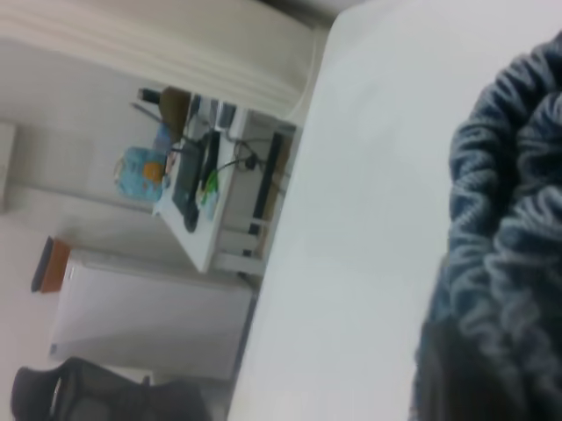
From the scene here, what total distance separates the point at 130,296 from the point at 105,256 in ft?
0.874

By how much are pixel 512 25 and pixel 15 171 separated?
8.398 feet

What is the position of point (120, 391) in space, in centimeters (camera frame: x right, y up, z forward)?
(-65.8, -74.9, 227.5)

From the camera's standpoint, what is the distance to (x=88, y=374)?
2301mm

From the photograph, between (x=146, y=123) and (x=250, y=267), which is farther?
(x=146, y=123)

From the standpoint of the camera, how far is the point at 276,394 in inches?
22.59

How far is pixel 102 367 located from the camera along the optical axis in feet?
8.306

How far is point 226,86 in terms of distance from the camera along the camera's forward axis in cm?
71.7

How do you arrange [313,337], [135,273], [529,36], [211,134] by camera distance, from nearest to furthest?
[529,36] → [313,337] → [211,134] → [135,273]

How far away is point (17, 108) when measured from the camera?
8.098 ft

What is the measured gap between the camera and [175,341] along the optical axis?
2.599 m

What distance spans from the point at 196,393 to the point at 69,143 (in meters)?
1.305

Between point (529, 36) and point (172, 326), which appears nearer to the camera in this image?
point (529, 36)

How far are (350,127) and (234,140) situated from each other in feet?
2.789

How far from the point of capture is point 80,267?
7.917 ft

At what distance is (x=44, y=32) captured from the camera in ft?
2.023

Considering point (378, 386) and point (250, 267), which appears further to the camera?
point (250, 267)

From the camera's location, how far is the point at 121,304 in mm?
2492

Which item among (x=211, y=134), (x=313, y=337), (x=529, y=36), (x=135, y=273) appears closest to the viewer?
(x=529, y=36)

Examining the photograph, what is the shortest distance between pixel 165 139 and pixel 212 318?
3.096 feet

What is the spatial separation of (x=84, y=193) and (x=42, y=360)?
891 mm

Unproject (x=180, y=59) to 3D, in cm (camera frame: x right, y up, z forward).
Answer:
(-12.0, 19.5, 67.2)

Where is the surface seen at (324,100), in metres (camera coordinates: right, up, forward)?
(0.055, 0.132, 0.613)
